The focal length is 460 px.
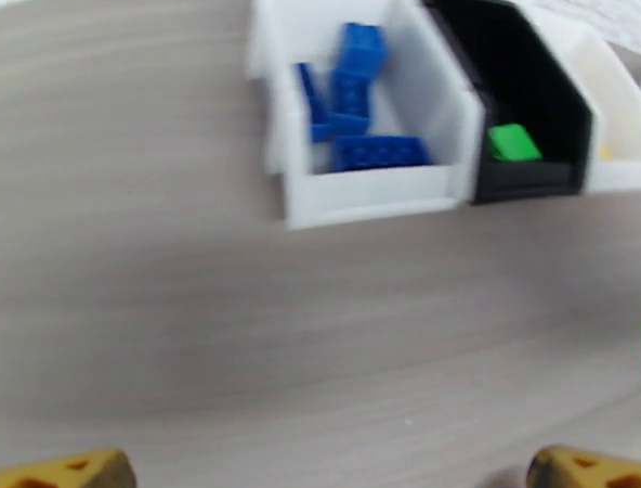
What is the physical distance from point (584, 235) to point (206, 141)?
0.311 metres

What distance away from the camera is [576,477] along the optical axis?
6.9cm

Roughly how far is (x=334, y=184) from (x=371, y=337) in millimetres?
91

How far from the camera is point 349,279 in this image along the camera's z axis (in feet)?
0.903

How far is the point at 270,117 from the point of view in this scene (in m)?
0.315

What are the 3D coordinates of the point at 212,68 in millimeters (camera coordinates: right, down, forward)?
(-85, -139, 332)

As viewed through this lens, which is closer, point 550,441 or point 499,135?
point 550,441

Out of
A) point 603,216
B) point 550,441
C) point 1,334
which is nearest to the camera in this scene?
point 1,334

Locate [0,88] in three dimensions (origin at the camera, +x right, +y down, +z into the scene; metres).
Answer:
(-0.272, -0.136, 0.288)

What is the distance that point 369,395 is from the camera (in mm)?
246

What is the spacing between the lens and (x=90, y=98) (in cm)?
29.8

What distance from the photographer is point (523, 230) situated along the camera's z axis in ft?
1.057

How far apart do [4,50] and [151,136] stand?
0.209 meters

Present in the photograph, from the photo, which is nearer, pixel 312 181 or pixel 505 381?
pixel 312 181

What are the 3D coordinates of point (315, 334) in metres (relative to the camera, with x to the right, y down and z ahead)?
(-0.003, 0.051, 0.256)

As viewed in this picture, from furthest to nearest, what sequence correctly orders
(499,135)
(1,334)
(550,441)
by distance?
(499,135), (550,441), (1,334)

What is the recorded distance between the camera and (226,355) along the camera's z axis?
240 millimetres

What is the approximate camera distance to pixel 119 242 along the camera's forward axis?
25.6 centimetres

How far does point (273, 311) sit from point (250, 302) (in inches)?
0.56

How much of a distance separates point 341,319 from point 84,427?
0.163m

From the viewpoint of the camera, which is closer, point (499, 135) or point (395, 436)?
point (395, 436)

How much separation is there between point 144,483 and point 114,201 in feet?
0.563

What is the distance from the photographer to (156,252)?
10.15 inches
